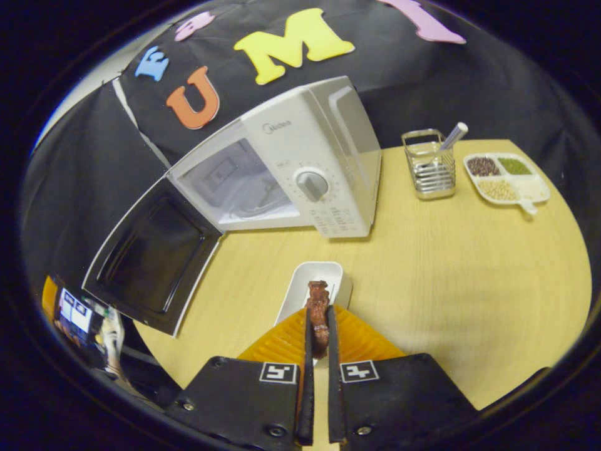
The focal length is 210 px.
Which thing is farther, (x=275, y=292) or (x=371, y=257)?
(x=275, y=292)

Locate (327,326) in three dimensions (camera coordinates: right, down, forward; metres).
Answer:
(0.016, 0.074, 0.113)

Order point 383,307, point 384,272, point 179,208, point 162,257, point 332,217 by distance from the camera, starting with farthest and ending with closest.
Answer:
point 179,208, point 162,257, point 332,217, point 384,272, point 383,307

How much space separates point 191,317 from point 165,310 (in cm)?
6.5

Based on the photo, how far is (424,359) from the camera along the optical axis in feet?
0.177

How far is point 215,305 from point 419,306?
36.4cm

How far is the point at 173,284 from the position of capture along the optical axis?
14.66 inches

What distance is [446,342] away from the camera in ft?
0.437

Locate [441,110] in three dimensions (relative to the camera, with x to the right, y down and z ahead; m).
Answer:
(0.385, -0.371, 0.362)

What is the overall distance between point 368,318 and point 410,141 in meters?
0.544

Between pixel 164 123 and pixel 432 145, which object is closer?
pixel 432 145

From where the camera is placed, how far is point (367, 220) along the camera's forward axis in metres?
0.275

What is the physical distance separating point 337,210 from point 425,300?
0.565 feet

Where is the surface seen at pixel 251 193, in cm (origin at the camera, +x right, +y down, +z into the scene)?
(-13.3, -9.7, 52.1)

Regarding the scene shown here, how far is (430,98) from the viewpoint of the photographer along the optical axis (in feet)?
1.151

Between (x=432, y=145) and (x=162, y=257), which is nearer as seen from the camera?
(x=432, y=145)

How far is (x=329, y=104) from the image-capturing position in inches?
7.92

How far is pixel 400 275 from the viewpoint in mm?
227

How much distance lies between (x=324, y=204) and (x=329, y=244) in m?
0.098

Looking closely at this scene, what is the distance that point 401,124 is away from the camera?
45.6 cm

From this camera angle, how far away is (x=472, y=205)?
0.749ft

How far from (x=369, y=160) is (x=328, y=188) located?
0.131 meters

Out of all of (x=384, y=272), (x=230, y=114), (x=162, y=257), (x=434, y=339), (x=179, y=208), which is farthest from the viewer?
(x=230, y=114)
